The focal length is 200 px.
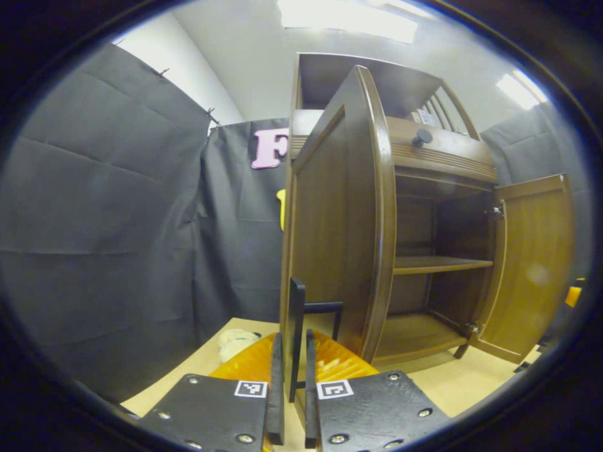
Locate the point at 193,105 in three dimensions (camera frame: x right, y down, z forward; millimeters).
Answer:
(-818, -1077, 1131)

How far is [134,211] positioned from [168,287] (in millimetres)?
510

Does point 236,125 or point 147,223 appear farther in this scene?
point 236,125

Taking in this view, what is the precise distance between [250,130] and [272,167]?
17.12 inches

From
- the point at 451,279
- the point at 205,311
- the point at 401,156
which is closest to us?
the point at 401,156

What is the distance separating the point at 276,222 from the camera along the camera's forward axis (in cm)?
130.2

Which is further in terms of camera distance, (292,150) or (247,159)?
(247,159)

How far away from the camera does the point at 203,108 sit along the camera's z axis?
51.27 inches

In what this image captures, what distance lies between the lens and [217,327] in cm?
113.3

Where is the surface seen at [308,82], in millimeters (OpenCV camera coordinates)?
(49, -793, 744)

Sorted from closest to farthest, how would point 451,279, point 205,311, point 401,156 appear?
point 401,156, point 451,279, point 205,311

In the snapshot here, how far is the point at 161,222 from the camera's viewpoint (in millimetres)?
912

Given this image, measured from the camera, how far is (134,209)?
0.729 metres

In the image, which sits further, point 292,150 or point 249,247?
point 249,247

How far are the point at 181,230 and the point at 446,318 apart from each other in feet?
4.831

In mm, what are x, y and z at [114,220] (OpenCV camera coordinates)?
(-835, -36, 609)

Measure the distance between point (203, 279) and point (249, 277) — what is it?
1.042 feet

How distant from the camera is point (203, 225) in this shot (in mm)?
1236

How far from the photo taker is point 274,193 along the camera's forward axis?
132.8 centimetres

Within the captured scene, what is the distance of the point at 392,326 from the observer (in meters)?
0.671

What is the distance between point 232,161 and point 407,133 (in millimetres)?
1236

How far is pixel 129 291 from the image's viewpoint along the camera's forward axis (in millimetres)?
642

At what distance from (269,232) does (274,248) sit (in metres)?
0.121
